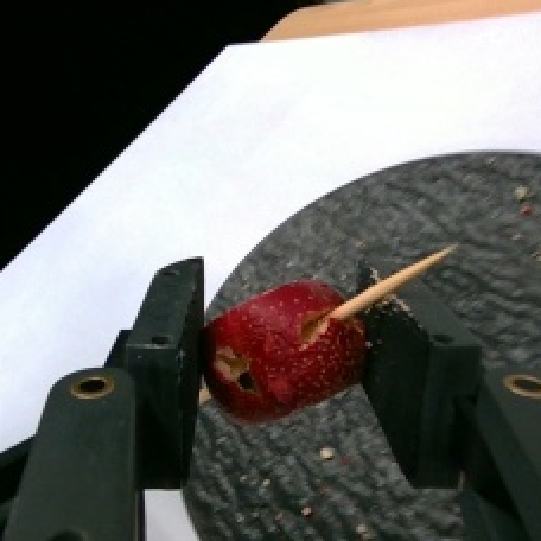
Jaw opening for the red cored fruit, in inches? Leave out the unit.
0.8

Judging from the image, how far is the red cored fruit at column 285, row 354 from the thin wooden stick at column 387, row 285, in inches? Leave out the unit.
0.8

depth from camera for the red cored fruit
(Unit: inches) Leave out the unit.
3.4

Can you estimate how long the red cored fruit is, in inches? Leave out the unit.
1.1

